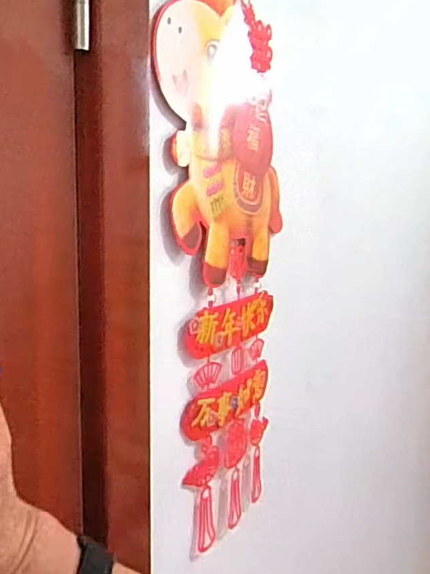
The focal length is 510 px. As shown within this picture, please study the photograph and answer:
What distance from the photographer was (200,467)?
55.1 cm

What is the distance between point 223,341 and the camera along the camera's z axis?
1.833 ft

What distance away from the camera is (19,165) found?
0.332 meters

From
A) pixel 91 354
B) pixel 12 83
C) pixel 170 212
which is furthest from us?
pixel 170 212

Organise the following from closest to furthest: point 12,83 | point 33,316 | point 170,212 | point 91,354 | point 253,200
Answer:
1. point 12,83
2. point 33,316
3. point 91,354
4. point 170,212
5. point 253,200

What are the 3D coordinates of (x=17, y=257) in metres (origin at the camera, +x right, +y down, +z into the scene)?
(-0.136, -0.020, 0.337)

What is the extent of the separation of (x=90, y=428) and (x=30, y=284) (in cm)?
13.4

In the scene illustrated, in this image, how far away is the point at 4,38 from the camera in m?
0.312

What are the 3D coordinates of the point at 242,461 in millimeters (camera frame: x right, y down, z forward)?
(30, 213, 638)

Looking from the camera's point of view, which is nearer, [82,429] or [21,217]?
[21,217]

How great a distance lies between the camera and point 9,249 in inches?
13.03

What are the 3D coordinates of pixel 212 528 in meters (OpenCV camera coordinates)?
(-0.005, 0.268, 0.580)

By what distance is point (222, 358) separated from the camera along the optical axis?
57.6 centimetres

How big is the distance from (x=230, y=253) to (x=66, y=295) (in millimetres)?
228

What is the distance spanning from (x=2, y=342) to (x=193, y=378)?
0.762 feet

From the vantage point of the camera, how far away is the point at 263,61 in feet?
1.939

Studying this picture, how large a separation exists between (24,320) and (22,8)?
8.21 inches

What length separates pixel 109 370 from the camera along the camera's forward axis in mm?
412

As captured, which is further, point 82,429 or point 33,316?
point 82,429

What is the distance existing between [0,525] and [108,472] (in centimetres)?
15.4

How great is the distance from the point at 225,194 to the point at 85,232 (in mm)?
199

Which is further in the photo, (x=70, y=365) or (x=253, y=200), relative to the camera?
(x=253, y=200)

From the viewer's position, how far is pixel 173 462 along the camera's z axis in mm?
522
